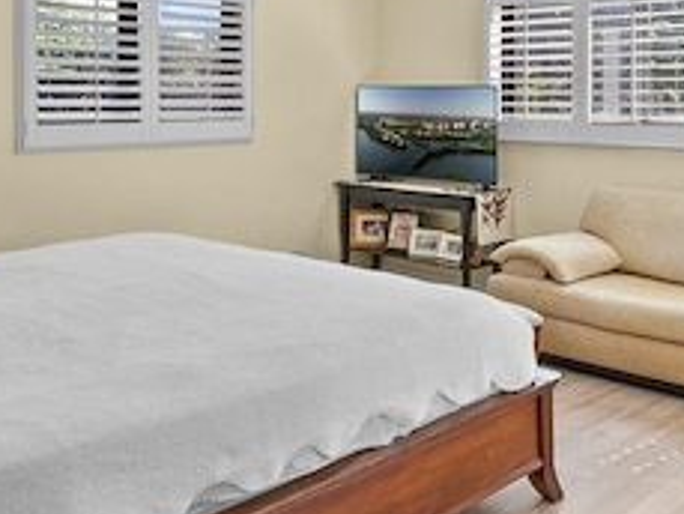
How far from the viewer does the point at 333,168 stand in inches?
252

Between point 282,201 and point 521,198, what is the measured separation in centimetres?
157

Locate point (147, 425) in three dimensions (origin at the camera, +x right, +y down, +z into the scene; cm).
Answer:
(-43, 37, 218)

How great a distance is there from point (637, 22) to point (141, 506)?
4.17 metres

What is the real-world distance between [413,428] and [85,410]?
3.34 feet

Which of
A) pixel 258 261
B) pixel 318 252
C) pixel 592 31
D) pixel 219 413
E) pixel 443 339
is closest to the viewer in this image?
pixel 219 413

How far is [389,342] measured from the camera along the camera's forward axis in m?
2.79

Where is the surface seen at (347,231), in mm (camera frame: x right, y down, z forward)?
(50, -187, 6072)

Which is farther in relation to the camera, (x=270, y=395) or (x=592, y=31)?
(x=592, y=31)

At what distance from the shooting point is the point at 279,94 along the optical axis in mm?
5966

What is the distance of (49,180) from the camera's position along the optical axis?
496 centimetres

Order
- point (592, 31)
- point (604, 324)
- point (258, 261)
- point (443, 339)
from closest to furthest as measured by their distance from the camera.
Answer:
point (443, 339)
point (258, 261)
point (604, 324)
point (592, 31)

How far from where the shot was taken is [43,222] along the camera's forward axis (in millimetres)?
4971

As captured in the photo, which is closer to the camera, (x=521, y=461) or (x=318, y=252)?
(x=521, y=461)

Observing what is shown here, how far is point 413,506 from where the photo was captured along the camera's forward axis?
2.85 meters

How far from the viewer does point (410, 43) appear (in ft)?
20.9

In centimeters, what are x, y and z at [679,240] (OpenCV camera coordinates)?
(181, -10, 489)

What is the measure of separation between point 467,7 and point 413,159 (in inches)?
44.0

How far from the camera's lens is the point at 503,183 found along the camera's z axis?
6.10m

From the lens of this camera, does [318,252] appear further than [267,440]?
Yes

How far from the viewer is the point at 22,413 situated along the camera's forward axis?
7.08ft

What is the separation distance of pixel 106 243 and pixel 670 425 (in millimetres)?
2587

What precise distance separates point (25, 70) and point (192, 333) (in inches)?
102
